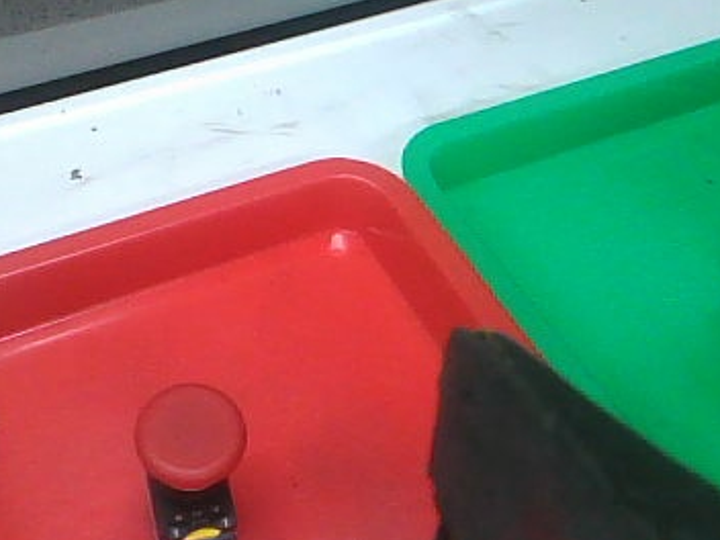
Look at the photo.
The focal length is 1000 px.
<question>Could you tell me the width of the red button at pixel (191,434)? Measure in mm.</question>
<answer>37</answer>
